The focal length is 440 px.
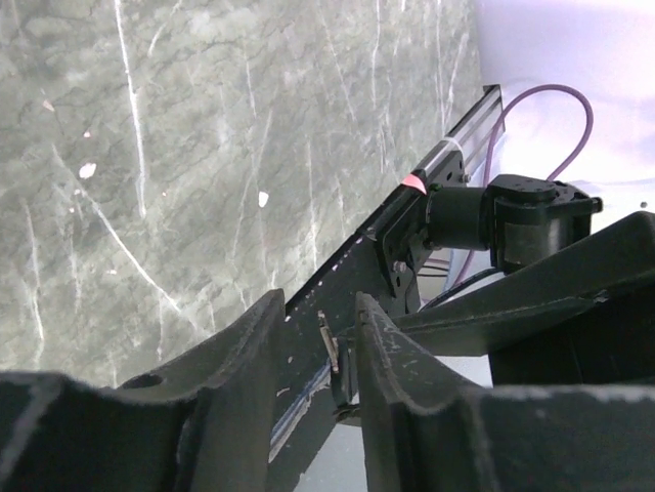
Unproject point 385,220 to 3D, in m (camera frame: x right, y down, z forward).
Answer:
(0.052, -0.022, 0.395)

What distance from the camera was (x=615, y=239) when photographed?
0.465ft

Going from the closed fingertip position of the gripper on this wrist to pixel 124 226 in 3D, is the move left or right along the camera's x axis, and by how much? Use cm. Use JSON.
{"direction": "left", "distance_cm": 9.3}

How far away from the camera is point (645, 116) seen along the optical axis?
53.9 centimetres

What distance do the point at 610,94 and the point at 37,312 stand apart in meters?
0.64

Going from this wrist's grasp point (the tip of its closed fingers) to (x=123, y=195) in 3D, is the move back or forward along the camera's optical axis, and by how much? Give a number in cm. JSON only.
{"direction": "forward", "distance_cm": 5.8}

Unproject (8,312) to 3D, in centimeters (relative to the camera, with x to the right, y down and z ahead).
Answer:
(-12.5, 2.6, 17.5)

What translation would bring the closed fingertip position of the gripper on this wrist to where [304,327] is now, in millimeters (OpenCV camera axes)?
(-14, 40, 170)

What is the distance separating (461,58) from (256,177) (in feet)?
1.19

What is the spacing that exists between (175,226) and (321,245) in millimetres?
125

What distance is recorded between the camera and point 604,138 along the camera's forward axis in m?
0.58

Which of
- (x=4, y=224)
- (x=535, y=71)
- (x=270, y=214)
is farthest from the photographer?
(x=535, y=71)

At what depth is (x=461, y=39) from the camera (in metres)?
0.51

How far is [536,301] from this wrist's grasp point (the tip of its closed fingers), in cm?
7.6

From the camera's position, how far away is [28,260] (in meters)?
0.18

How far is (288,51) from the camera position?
28.6 cm

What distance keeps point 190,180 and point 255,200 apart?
0.05 metres

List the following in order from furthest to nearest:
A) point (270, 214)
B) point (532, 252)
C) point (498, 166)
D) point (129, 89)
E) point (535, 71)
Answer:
point (498, 166), point (535, 71), point (532, 252), point (270, 214), point (129, 89)

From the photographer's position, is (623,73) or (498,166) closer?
(623,73)

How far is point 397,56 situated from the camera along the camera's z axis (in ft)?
1.30

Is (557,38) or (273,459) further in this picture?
(557,38)

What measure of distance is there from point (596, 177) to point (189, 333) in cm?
60.2

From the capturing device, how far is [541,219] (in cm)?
35.3

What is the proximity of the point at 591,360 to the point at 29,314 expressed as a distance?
0.22 m

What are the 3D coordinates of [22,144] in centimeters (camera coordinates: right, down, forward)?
(-11.9, -4.0, 17.4)

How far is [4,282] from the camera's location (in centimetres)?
17.3

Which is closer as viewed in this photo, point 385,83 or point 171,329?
point 171,329
